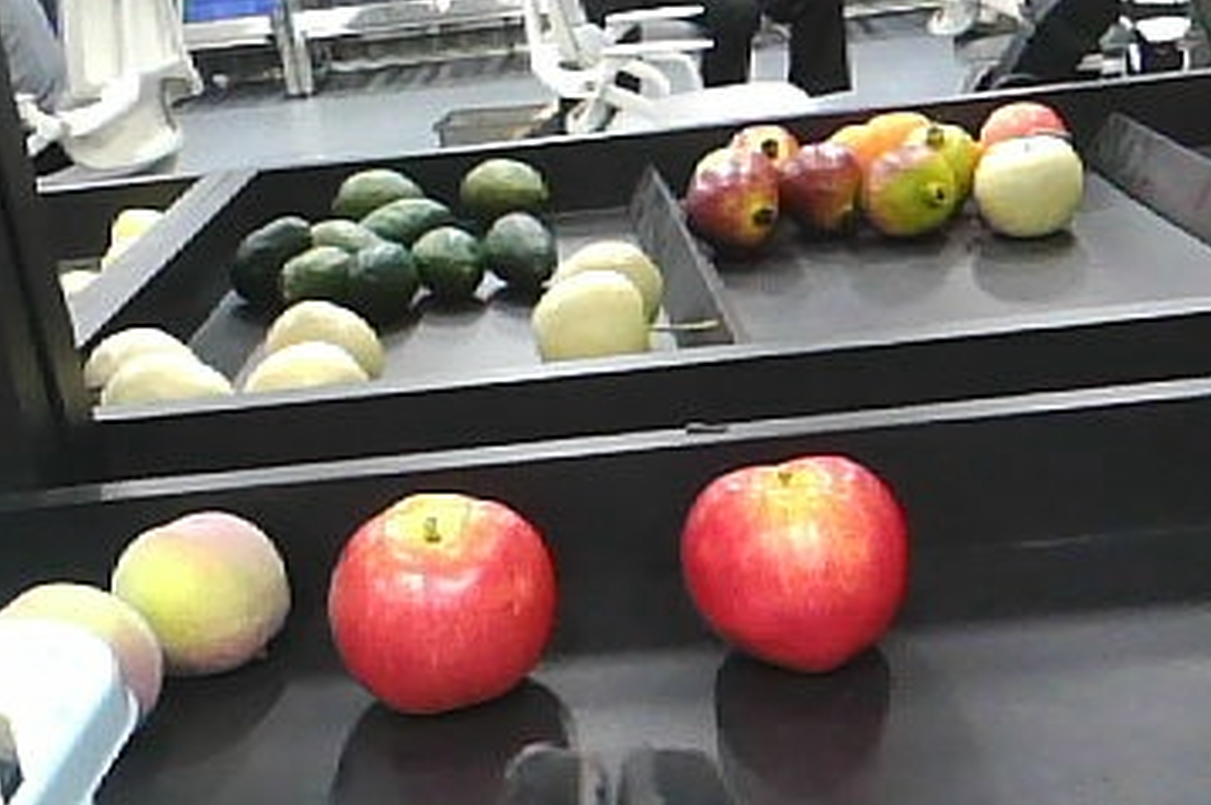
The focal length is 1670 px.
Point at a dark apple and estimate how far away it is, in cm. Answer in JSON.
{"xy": [448, 576], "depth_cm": 68.5}
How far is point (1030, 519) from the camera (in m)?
0.81
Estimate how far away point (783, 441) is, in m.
0.80
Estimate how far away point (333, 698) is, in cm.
74.6
